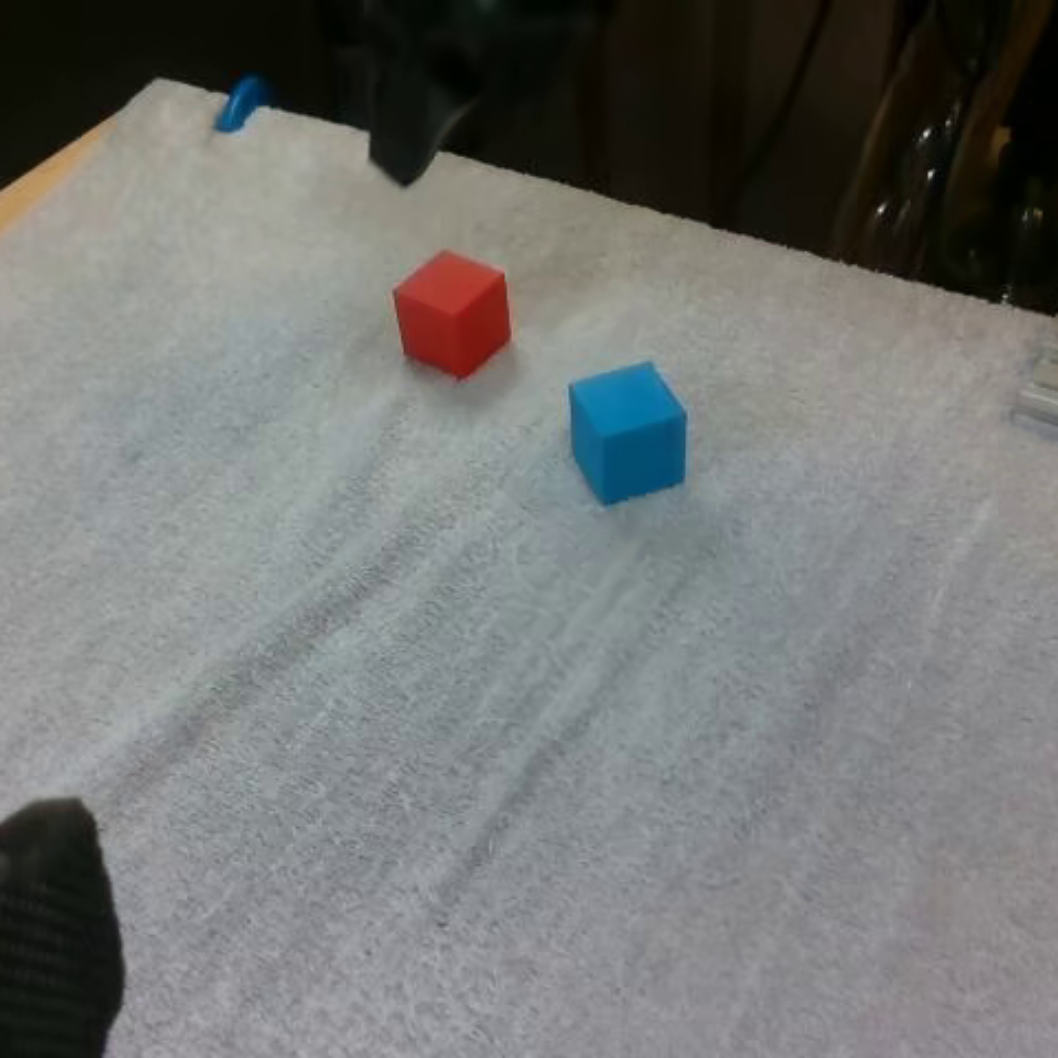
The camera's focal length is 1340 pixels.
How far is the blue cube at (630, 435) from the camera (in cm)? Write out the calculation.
Real size ≈ 5.4 cm
Opposite edges: (612, 373), (647, 491)
Apparent size = √((647 - 612)² + (491 - 373)²) = 123 px
Distance from the camera = focal length · real size / apparent size = 1340 · 5.4 / 123 = 58.8 cm
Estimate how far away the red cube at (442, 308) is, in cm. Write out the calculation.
Real size ≈ 6.0 cm
Opposite edges: (398, 288), (509, 338)
Apparent size = √((509 - 398)² + (338 - 288)²) = 122 px
Distance from the camera = focal length · real size / apparent size = 1340 · 6.0 / 122 = 65.9 cm
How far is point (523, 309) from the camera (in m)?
0.692
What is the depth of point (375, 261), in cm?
73.1
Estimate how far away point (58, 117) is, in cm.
114.2
